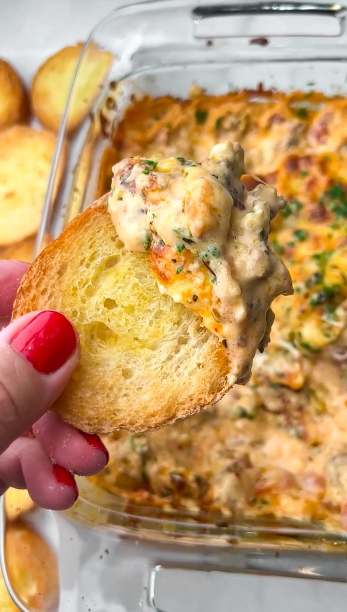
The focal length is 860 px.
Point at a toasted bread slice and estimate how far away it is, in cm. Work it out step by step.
Position in the image: (123, 332)
Opposite edges: (59, 238), (178, 416)
Size in pixels = sqrt((178 - 59)**2 + (416 - 238)**2) = 214 px
Actual size ~ 5.0 cm
Distance = focal length * actual size / size in pixels = 860 * 5.0 / 214 = 20.1 cm
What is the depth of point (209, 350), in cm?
19.4
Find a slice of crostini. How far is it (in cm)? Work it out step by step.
Position in the image: (162, 290)
Opposite edges: (91, 429), (233, 145)
Size in pixels = sqrt((233 - 91)**2 + (429 - 145)**2) = 318 px
Actual size ~ 7.3 cm
Distance = focal length * actual size / size in pixels = 860 * 7.3 / 318 = 19.7 cm
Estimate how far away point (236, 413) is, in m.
0.259
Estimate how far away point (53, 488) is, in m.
0.235
